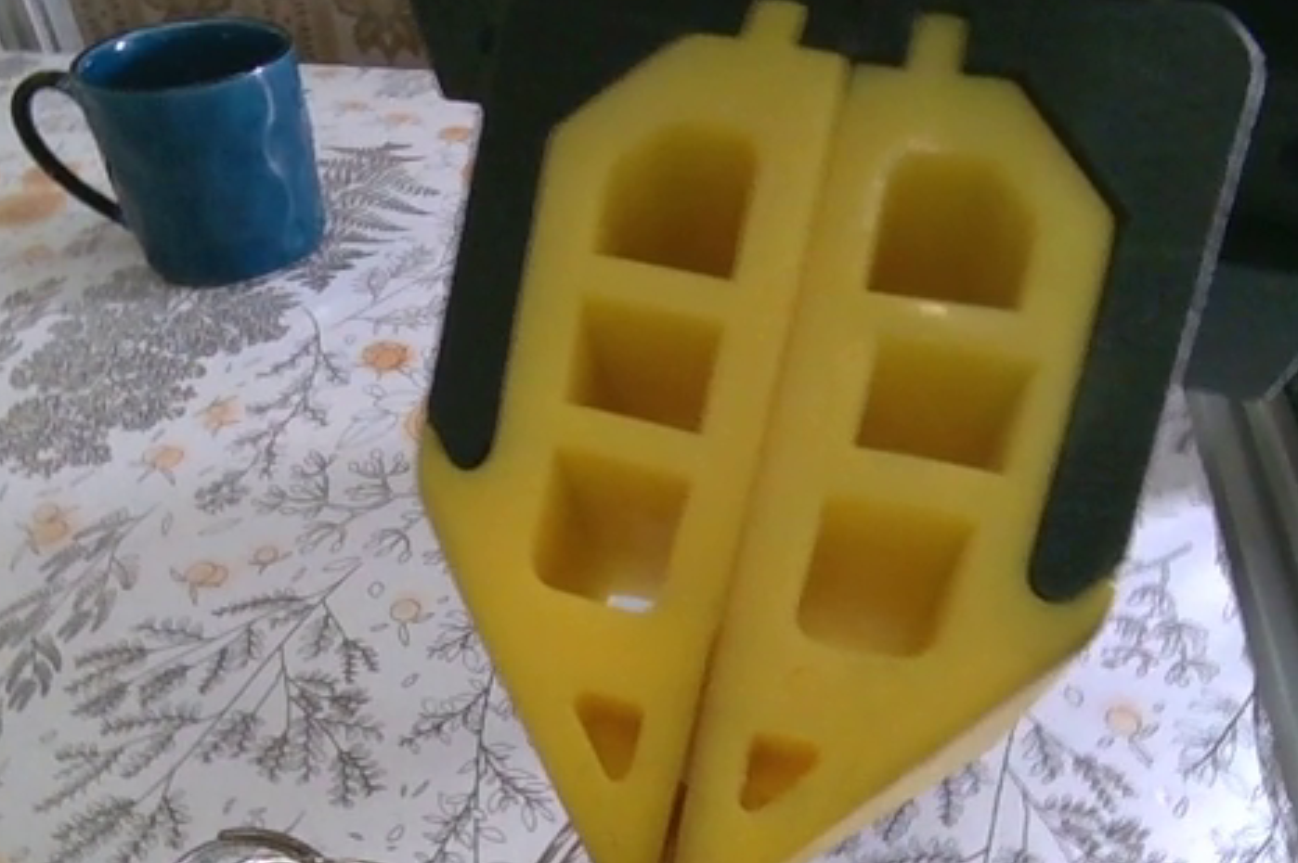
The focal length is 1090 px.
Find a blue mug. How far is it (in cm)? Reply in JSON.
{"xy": [190, 104], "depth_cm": 40.8}
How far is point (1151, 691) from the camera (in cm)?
29.2
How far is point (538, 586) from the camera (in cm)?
8.0
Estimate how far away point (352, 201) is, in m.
0.527
